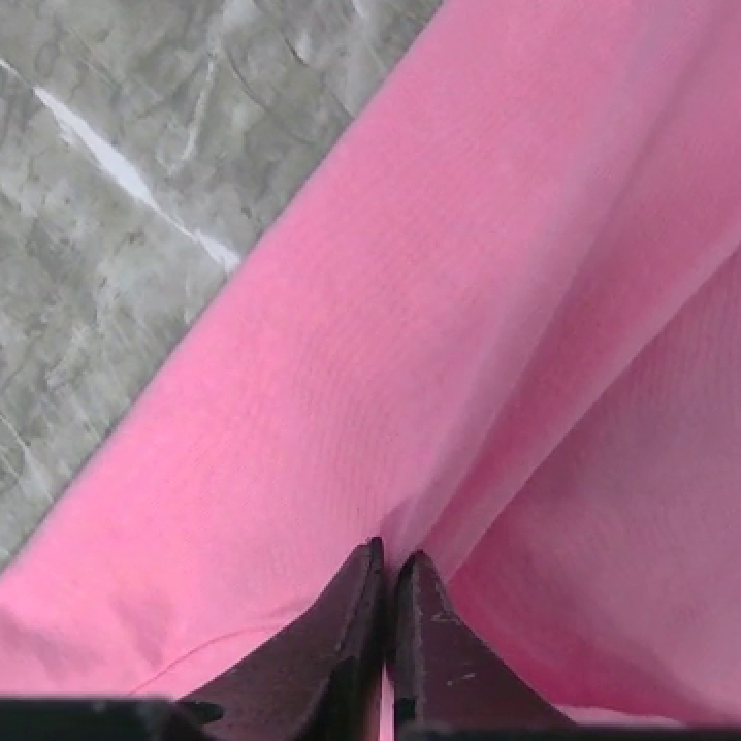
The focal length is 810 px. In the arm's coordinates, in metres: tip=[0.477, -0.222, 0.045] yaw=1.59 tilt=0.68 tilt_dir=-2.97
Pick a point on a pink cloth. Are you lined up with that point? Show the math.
Pink cloth: at (671, 312)
Going straight down, the gripper lands at: (412, 539)
Offset right in the image ≈ 0.050 m
Offset up in the image ≈ 0.046 m
Image right, in the arm's axes = (cos(yaw), sin(yaw)) = (cos(1.59), sin(1.59)) = (-0.019, 1.000)
Image up, in the arm's axes = (-sin(yaw), cos(yaw)) = (-1.000, -0.019)
Move = offset right * image right + offset up * image up = 0.050 * (-0.019, 1.000) + 0.046 * (-1.000, -0.019) = (-0.047, 0.049) m
Goal = tip + move = (0.477, -0.222) + (-0.047, 0.049) = (0.430, -0.173) m
Length of the move = sqrt((-0.047)^2 + 0.049^2) = 0.068 m
Lined up (within 0.02 m)? 0.068 >= 0.02, so no
